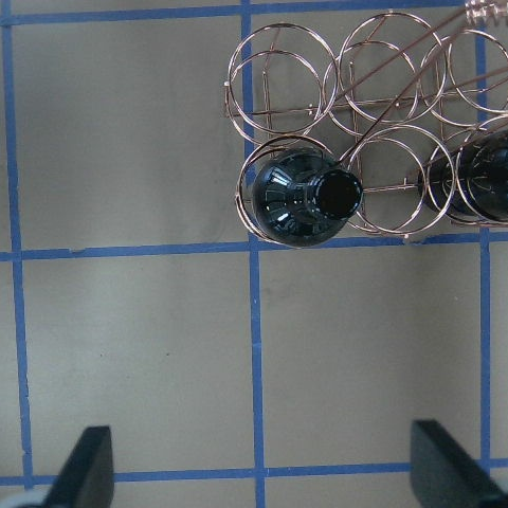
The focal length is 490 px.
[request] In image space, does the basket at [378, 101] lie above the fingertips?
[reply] Yes.
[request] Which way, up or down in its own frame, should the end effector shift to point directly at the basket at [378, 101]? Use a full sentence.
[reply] In the end effector's frame, pointing straight at the basket at [378, 101] requires the gripper to move up.
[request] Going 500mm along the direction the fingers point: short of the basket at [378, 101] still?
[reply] no
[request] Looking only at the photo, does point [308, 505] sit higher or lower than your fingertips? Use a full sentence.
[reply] Point [308, 505] is lower in the photo.
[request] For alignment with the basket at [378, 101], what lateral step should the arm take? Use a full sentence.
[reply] The side-to-side move that centers the gripper on the basket at [378, 101] is 145mm to the right.
